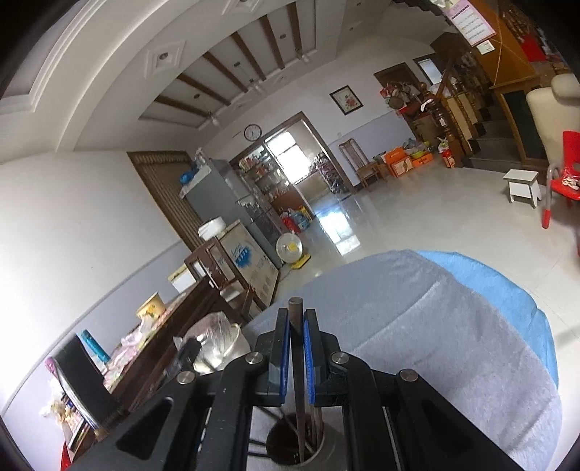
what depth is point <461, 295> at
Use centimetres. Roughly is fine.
31 cm
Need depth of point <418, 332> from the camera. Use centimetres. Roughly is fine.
33 cm
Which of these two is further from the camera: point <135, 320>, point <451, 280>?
point <135, 320>
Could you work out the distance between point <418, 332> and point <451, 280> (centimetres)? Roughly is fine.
13 cm
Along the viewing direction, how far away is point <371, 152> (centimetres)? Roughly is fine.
393 cm
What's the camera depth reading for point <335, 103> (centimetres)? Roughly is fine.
365 cm
